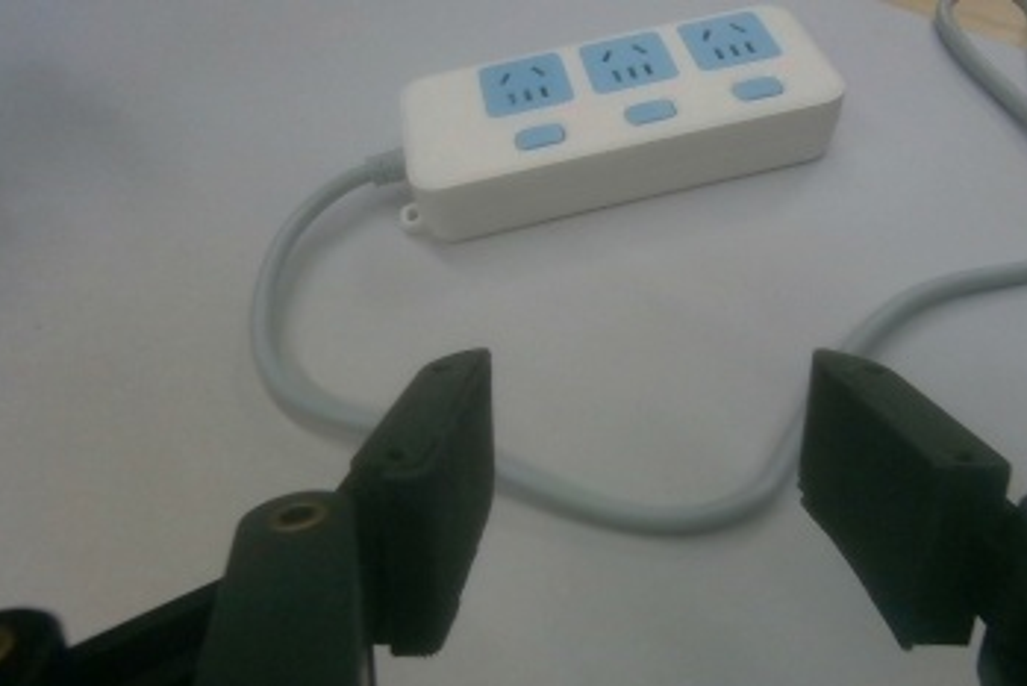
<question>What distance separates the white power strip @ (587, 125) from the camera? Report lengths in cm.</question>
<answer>23.6 cm, roughly.</answer>
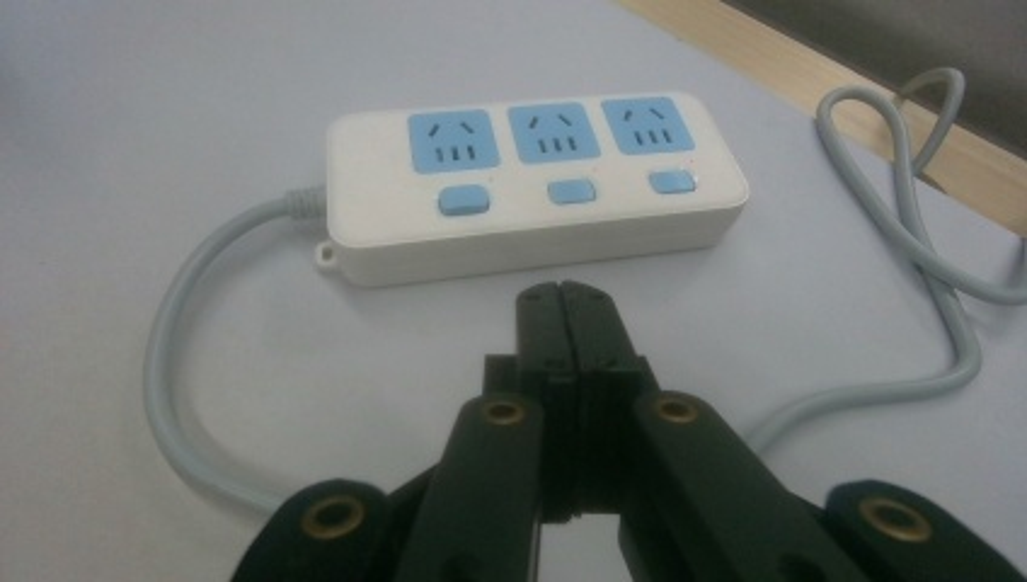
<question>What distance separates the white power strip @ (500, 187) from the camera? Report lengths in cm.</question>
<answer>20.3 cm, roughly.</answer>
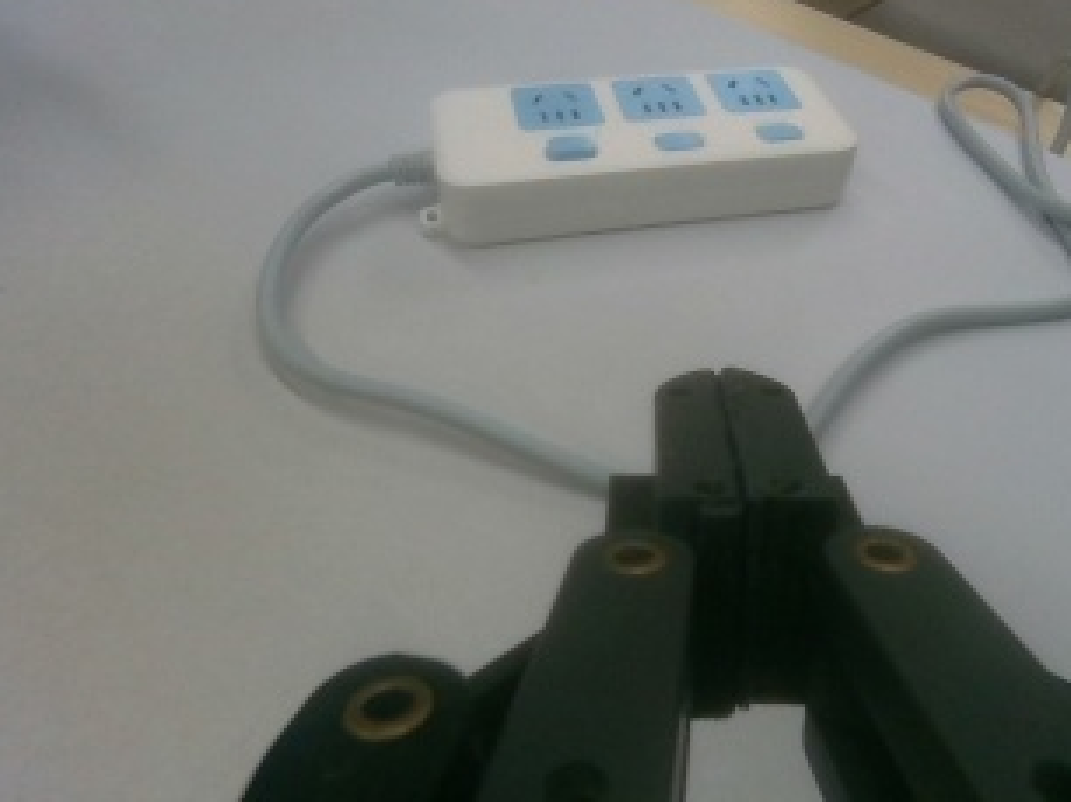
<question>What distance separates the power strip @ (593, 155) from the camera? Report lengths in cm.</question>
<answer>28.5 cm, roughly.</answer>
